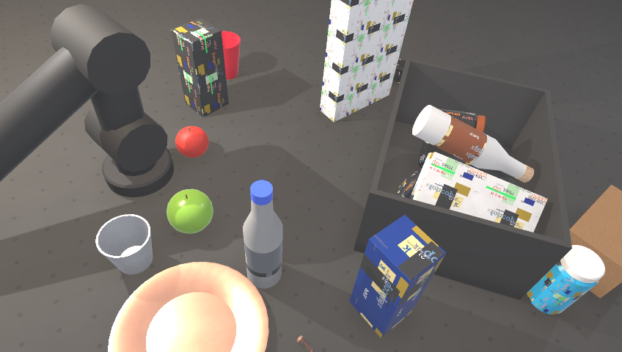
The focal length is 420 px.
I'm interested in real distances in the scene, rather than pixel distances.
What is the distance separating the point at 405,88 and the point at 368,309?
51.7 cm

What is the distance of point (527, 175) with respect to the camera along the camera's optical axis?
0.76 metres

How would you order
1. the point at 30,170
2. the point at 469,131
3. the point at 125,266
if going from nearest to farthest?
the point at 125,266
the point at 469,131
the point at 30,170

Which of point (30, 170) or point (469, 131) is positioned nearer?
point (469, 131)

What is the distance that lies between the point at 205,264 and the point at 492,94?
0.68 metres

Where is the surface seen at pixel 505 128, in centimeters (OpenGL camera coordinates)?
(44.0, 10.7, -94.2)

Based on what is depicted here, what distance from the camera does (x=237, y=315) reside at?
66.8 centimetres

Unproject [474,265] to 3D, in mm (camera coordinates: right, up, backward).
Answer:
(273, -149, -694)

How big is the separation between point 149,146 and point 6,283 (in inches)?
12.57

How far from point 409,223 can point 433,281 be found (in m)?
0.22

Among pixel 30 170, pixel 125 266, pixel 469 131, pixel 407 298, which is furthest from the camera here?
pixel 30 170

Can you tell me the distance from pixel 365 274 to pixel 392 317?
0.248ft

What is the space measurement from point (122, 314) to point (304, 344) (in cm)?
28.7

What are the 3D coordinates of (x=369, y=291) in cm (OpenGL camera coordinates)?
(8.8, -17.4, -62.5)

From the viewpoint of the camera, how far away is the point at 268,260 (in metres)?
0.64

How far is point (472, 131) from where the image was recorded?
72.8 cm

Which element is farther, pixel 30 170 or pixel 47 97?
pixel 30 170

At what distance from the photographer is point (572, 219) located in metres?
0.85

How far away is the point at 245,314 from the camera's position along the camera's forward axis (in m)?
0.67

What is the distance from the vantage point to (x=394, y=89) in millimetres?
1109

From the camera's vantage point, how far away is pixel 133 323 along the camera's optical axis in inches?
25.34

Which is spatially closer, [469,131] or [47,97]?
[47,97]

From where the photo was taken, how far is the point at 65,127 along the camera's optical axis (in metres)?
0.93
